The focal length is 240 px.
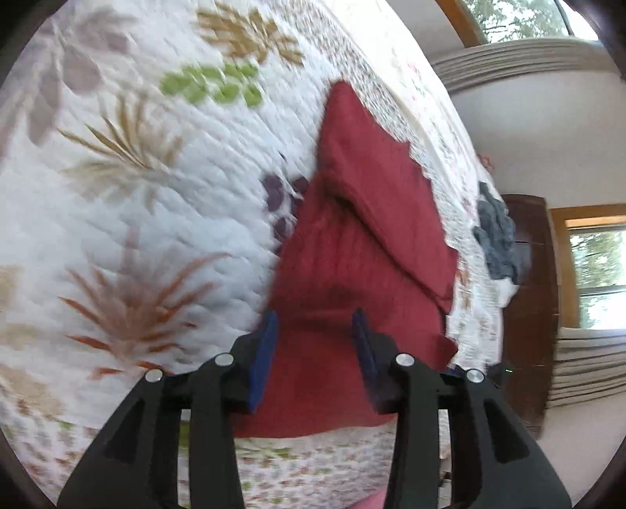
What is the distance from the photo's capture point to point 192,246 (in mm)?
130

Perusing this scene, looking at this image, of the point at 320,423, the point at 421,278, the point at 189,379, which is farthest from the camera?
the point at 421,278

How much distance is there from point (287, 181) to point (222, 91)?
0.10 metres

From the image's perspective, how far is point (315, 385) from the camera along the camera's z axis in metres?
0.18

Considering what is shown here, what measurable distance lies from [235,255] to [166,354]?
0.259ft

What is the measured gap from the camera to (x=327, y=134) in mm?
223

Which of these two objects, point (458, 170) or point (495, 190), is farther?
point (495, 190)

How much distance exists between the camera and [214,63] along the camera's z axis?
139 millimetres

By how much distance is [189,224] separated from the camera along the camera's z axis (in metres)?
0.13

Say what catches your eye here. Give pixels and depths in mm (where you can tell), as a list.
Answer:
- dark red knitted garment (352,250): 231 mm
- dark wooden cabinet (527,297)
- white quilted bedspread (164,219): 119 mm
- crumpled grey-blue cloth (497,243): 997 mm

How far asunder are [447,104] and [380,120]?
90.1 cm

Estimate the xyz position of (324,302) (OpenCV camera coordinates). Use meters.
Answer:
(0.008, 0.036, 0.195)

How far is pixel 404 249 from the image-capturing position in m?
0.31

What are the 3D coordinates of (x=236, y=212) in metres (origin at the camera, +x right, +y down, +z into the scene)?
(-0.054, -0.031, 0.159)

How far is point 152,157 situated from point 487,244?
119.3cm

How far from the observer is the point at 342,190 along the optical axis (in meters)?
0.21

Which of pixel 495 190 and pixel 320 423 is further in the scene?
pixel 495 190

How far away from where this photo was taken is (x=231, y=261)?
0.15 m
